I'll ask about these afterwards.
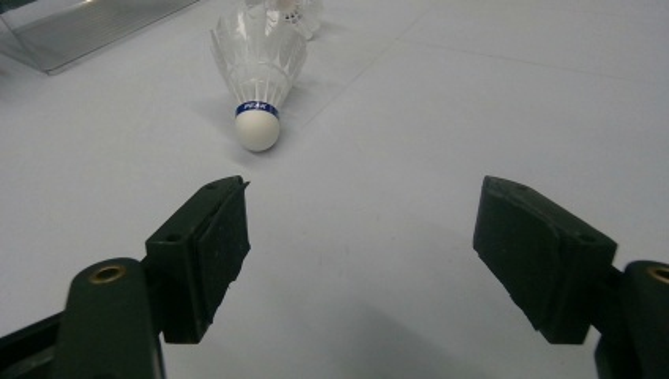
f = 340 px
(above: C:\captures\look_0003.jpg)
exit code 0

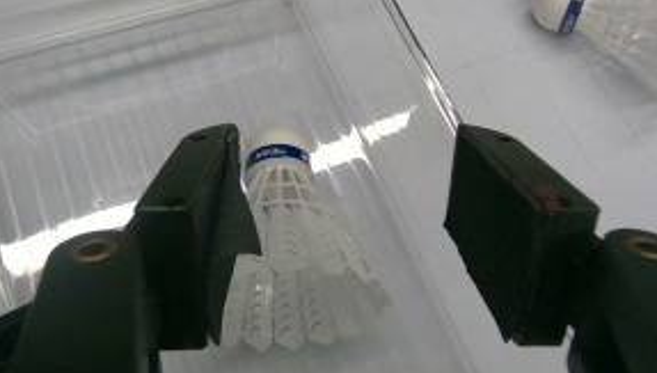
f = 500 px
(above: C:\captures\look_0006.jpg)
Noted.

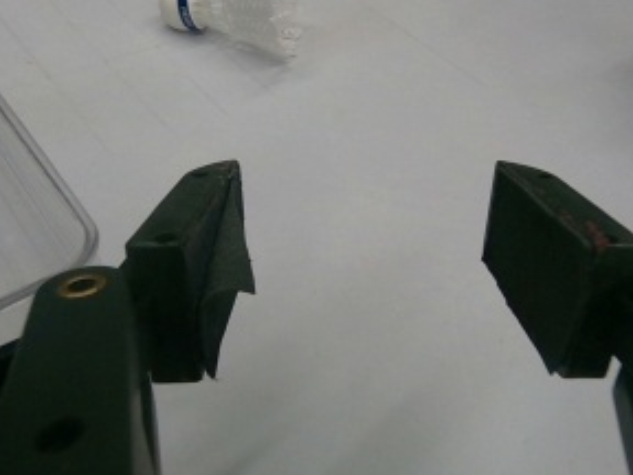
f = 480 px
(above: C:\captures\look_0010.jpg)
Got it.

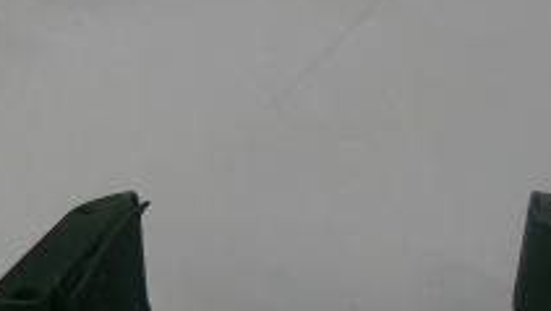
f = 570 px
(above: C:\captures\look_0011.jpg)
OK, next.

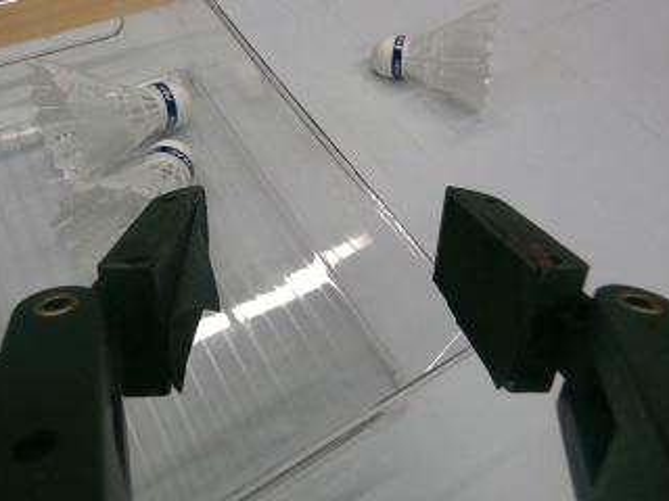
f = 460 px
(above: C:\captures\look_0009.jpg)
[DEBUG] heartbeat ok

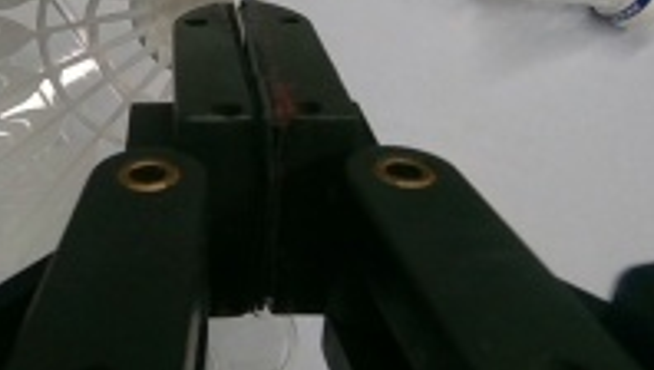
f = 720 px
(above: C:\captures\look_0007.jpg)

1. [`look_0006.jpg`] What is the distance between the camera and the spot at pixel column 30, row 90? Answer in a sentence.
The estimated depth of the spot at pixel column 30, row 90 from the camera is 27.8 cm.
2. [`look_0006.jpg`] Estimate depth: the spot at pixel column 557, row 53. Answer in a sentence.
Along the camera's viewing axis, the spot at pixel column 557, row 53 is 33.8 cm out.
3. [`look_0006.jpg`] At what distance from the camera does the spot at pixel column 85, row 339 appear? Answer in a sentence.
The camera sees the spot at pixel column 85, row 339 at a depth of 5.9 cm.
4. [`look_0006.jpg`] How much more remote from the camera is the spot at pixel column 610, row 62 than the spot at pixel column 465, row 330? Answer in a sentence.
Along the optical axis, the spot at pixel column 610, row 62 lies beyond the spot at pixel column 465, row 330 by 7.2 cm.
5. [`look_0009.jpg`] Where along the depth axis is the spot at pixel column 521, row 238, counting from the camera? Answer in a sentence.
The spot at pixel column 521, row 238 is at a depth of 9.2 cm.
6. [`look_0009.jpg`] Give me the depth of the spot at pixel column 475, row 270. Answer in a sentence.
The spot at pixel column 475, row 270 appears at a camera distance of 10.0 cm.
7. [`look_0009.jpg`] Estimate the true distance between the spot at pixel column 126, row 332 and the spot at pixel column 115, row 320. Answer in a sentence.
The distance from the spot at pixel column 126, row 332 to the spot at pixel column 115, row 320 is 0.3 cm.
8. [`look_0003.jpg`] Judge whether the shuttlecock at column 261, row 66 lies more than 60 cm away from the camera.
no
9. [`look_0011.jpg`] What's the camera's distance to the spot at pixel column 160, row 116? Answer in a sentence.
The depth of the spot at pixel column 160, row 116 is 27.3 cm.
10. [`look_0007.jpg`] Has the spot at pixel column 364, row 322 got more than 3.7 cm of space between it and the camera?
yes
